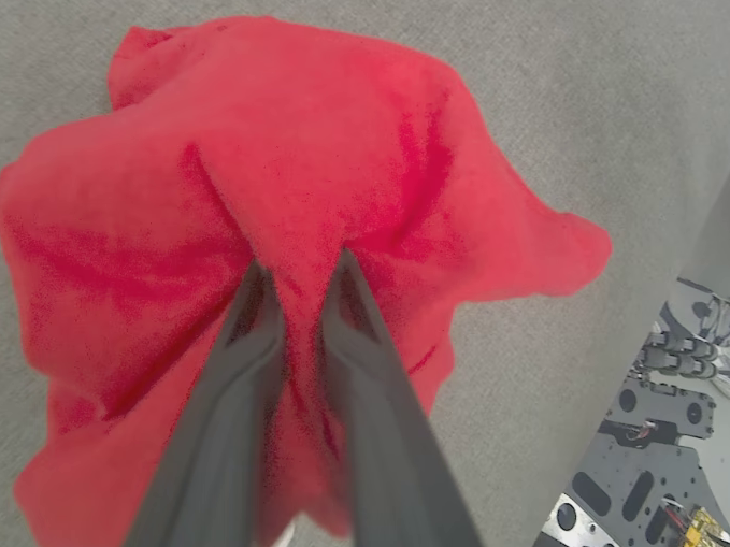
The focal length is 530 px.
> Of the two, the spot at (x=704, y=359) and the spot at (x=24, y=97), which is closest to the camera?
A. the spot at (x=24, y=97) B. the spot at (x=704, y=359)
A
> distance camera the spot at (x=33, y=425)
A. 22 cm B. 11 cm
A
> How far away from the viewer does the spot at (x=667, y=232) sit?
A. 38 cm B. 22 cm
A
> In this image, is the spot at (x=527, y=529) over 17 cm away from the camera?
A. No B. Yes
B
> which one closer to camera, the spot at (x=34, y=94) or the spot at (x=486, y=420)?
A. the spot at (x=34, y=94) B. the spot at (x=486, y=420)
A
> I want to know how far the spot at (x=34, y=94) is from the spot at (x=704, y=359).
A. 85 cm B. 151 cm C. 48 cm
A
